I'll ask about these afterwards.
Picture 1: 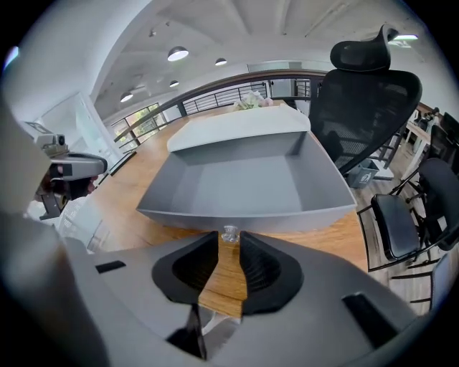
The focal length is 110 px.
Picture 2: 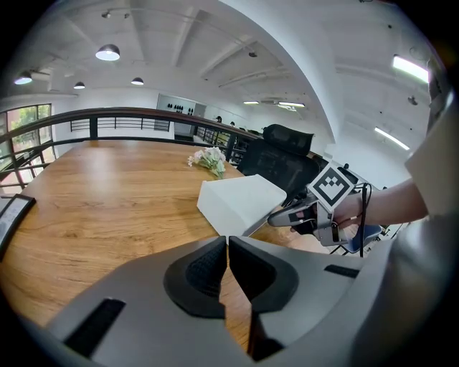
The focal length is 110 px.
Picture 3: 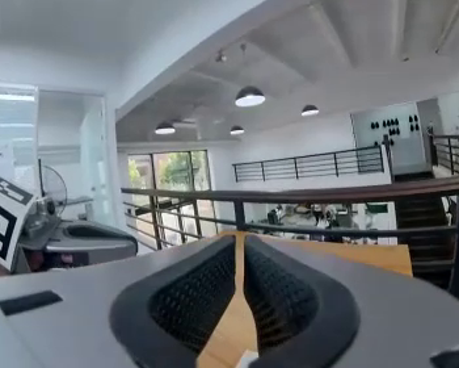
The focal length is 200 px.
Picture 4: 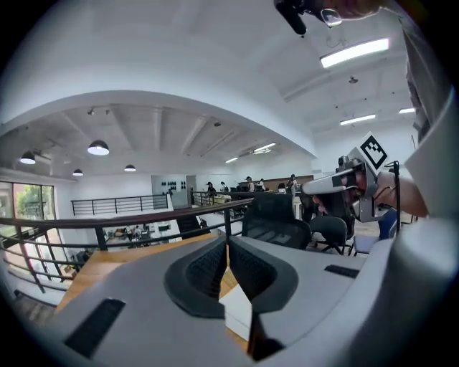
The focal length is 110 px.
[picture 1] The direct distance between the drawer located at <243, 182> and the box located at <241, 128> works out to 0.087 m.
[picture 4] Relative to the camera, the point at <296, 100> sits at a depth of 2.213 m.
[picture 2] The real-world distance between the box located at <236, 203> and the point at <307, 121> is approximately 5.211 m.
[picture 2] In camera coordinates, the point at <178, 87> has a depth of 3.766 m.
